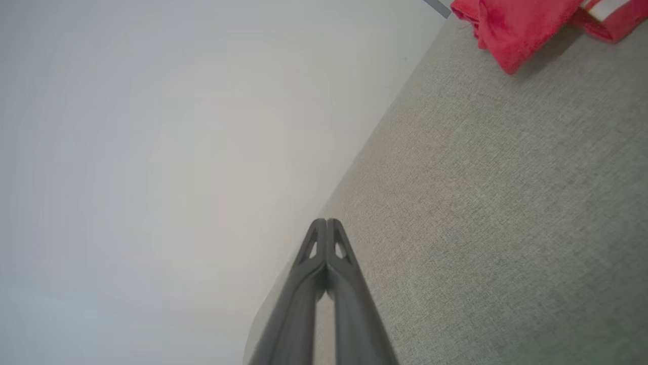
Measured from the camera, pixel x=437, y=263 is 185 millimetres away.
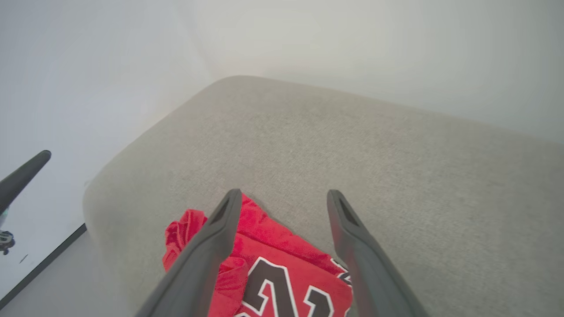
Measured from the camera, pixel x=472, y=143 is 289 millimetres away.
